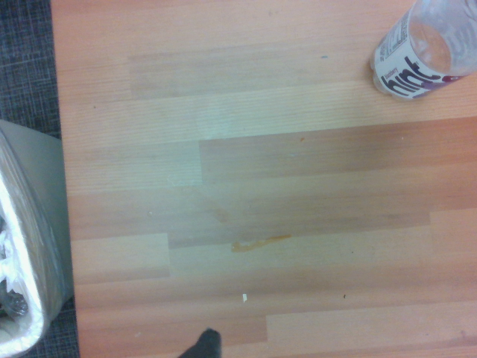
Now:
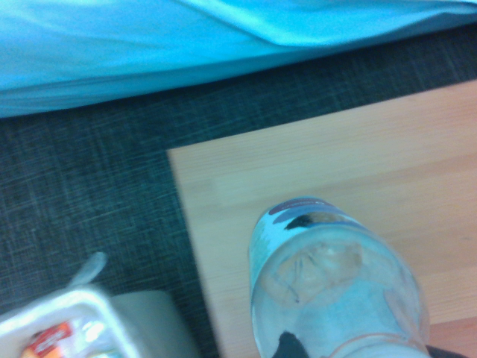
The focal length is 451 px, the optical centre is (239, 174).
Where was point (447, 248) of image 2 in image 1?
[291, 65]
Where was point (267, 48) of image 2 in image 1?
out of view
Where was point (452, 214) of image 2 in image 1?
[301, 32]
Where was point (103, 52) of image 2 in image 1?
out of view
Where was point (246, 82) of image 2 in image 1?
out of view
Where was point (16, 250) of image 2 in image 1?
out of view
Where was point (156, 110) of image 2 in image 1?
out of view
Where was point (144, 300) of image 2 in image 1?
[35, 136]
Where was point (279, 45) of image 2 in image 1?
out of view
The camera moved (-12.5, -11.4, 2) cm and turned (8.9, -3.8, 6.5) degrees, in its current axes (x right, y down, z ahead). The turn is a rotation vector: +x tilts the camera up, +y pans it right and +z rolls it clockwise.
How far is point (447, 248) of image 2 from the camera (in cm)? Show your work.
Same point in image 1: (291, 65)
Lens distortion: small
Without the rotation = (291, 65) rotated by (-8.9, 3.8, -6.5) degrees = (311, 130)
Parallax in x = 311 - 447 = -136 px
Pixels from centre = 311 - 239 = 72 px
Depth = (focal length * move right - pixels from centre * move ahead) / parallax = (451 * (-12.5) - 72 * 2) / (-136) = (-5637.5 - 144) / (-136) = -5781.5 / (-136) = 42.5 cm
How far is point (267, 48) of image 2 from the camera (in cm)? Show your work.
Same point in image 1: out of view, so can't triangulate
Estimated depth ~ 69.6 cm
